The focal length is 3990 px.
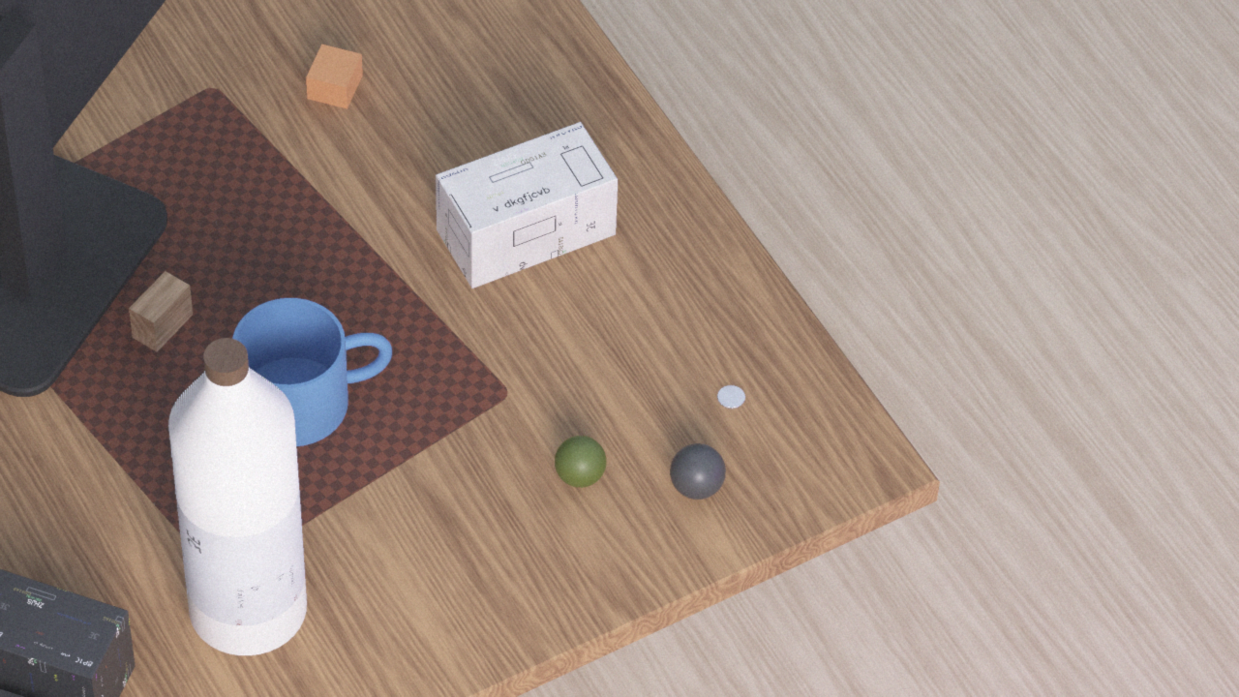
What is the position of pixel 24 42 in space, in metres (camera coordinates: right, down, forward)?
(-0.439, -0.226, 2.949)

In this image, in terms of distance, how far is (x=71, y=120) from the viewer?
3.149 m

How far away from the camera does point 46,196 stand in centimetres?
309.4

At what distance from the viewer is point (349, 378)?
10.130 feet

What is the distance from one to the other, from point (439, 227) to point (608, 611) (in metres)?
0.382

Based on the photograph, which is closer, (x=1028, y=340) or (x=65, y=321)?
(x=65, y=321)

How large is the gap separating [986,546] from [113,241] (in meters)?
1.209

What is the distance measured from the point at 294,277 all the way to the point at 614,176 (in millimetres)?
267

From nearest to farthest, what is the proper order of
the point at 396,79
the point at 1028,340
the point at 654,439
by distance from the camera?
the point at 654,439 < the point at 396,79 < the point at 1028,340

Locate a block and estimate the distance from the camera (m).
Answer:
(334, 76), 3.266 m

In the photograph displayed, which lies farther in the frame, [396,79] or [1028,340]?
[1028,340]

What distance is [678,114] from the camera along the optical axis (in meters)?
4.397

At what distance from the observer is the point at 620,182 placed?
3241mm

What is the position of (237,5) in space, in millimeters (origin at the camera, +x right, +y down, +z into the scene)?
(-320, -288, 3347)

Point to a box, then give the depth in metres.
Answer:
(526, 204), 3.133 metres

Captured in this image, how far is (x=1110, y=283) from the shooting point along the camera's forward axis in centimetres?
426.9

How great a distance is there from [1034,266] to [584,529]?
1.351 meters

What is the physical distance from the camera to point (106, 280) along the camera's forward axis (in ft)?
10.349

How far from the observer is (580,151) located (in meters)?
3.168
